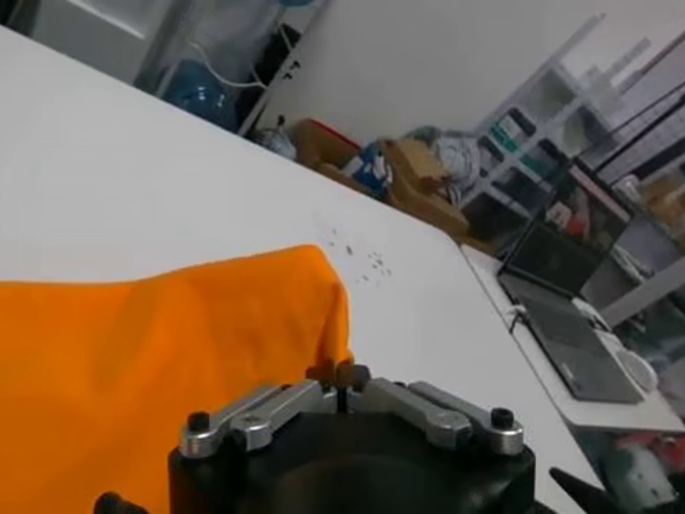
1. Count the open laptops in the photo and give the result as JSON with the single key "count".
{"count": 1}
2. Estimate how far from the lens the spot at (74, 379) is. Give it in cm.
~24.1 centimeters
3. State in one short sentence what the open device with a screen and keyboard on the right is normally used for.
It is normally used for computing tasks such as typing, browsing and running programs.
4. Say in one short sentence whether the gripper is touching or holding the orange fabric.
Yes, the gripper's fingertips are at the edge of the orange fabric, pinching it.
